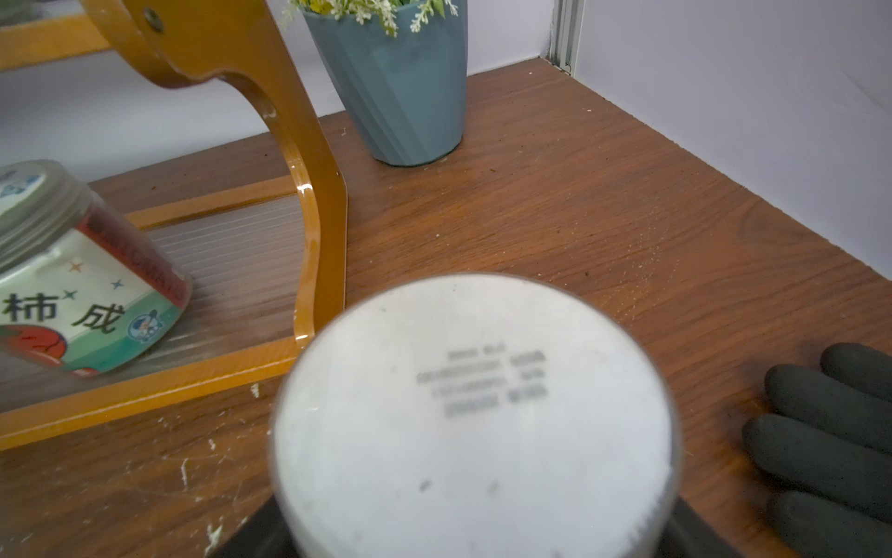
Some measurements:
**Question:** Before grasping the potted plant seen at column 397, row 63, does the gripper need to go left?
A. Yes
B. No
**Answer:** A. Yes

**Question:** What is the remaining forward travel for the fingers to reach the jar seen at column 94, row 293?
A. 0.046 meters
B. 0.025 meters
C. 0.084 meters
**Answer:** C. 0.084 meters

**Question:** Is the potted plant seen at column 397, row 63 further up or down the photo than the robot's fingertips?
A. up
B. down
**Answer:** A. up

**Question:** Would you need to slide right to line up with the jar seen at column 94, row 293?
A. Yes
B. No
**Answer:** B. No

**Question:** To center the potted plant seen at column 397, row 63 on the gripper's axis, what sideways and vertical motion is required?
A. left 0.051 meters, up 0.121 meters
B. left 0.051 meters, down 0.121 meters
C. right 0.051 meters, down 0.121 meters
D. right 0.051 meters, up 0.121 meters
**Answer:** A. left 0.051 meters, up 0.121 meters

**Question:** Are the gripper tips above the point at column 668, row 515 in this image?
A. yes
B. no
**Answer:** A. yes

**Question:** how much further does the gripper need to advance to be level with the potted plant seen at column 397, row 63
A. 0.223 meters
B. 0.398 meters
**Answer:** A. 0.223 meters

